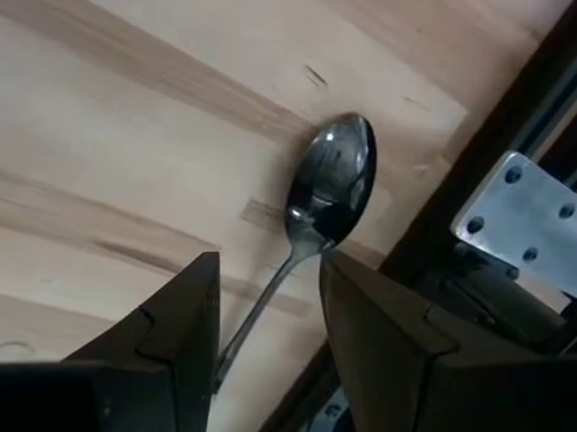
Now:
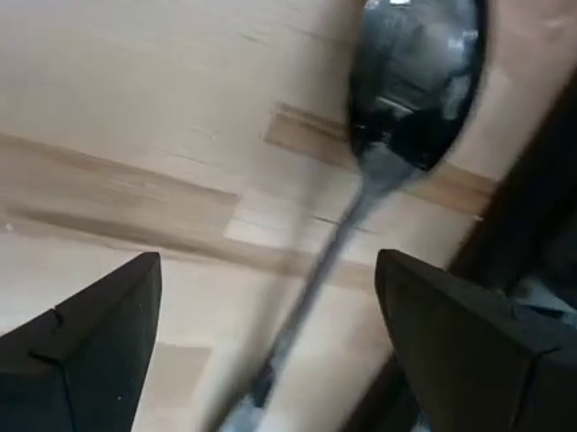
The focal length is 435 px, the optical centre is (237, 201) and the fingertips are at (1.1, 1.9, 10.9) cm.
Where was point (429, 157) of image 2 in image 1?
[339, 234]
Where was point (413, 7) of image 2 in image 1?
[335, 142]
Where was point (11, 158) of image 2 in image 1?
[100, 213]
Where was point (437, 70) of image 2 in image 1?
[347, 176]
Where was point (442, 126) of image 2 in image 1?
[350, 212]
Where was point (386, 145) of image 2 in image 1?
[312, 225]
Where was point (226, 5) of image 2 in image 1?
[226, 148]
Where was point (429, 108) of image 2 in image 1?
[342, 200]
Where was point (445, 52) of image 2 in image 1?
[352, 164]
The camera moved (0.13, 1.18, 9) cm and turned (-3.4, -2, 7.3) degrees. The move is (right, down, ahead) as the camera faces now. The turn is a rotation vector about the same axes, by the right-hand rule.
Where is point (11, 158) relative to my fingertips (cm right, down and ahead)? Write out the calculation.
In image 1: (100, 213)
Lens distortion: small
Without the rotation = (100, 213) rotated by (3.4, 2, -7.3) degrees = (118, 203)
Disparity in x = 118 - 11 = 107 px
Pixels from centre = 118 - 237 = -119 px
Depth = (focal length * move right - pixels from centre * move ahead) / disparity = (435 * 0.13 - (-119) * 9) / 107 = (56.55 - (-1071)) / 107 = 1127.55 / 107 = 10.5 cm
Right of the camera = (x - centre x) * depth / focal length = (11 - 237) * 10.5 / 435 = -5.5 cm
Down from the camera = (y - centre y) * depth / focal length = (158 - 201) * 10.5 / 435 = -1.0 cm
From the fingertips = (right, down, depth) - fingertips = (-5.5, -1.0, 10.5) - (1.1, 1.9, 10.9) = (-6.6, -2.9, -0.4) cm
Between the fingers? no
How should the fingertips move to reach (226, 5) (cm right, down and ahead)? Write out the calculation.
In image 1: (226, 148)
Lens distortion: small
Without the rotation = (226, 148) rotated by (3.4, 2, -7.3) degrees = (233, 123)
Disparity in y = 123 - 5 = 118 px
Pixels from centre = 123 - 201 = -78 px
Depth = (focal length * move down - pixels from centre * move ahead) / disparity = (435 * 1.18 - (-78) * 9) / 118 = (513.3 - (-702)) / 118 = 1215.3 / 118 = 10.3 cm
Right of the camera = (x - centre x) * depth / focal length = (226 - 237) * 10.3 / 435 = -0.3 cm
Down from the camera = (y - centre y) * depth / focal length = (5 - 201) * 10.3 / 435 = -4.6 cm
From the fingertips = (right, down, depth) - fingertips = (-0.3, -4.6, 10.3) - (1.1, 1.9, 10.9) = (-1.4, -6.5, -0.6) cm
Between the fingers? no
